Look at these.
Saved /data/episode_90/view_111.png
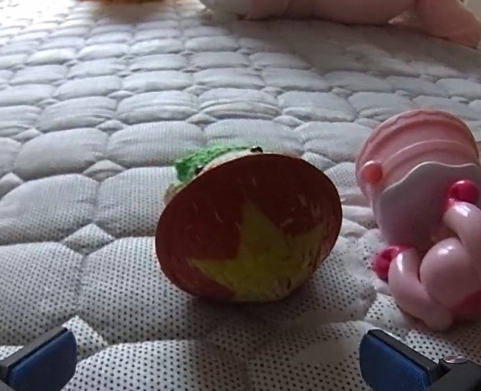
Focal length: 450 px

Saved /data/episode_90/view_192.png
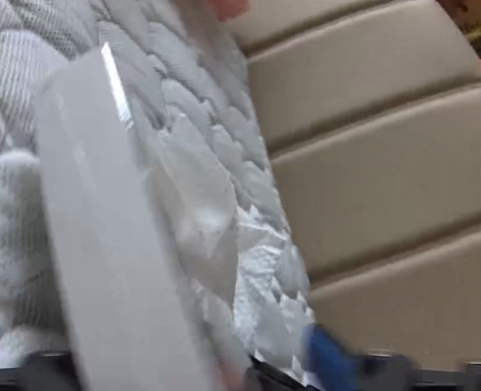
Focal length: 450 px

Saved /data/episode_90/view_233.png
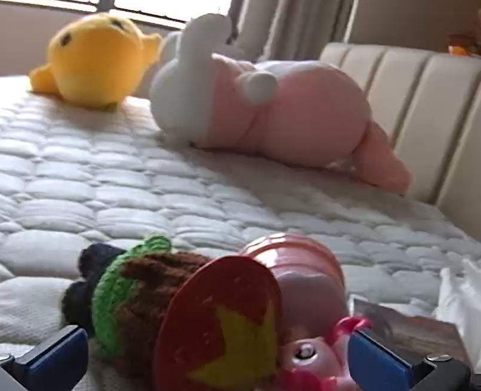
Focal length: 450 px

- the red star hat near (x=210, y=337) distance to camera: 17.2 cm
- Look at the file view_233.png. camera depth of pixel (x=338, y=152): 79.1 cm
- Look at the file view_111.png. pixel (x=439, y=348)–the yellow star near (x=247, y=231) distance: 10.0 cm
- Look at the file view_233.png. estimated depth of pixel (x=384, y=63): 108.8 cm
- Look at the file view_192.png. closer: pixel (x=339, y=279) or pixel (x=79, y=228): pixel (x=79, y=228)
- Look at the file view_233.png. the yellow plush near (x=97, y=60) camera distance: 82.0 cm
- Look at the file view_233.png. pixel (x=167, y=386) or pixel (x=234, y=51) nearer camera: pixel (x=167, y=386)
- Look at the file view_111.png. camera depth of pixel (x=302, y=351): 17.0 cm
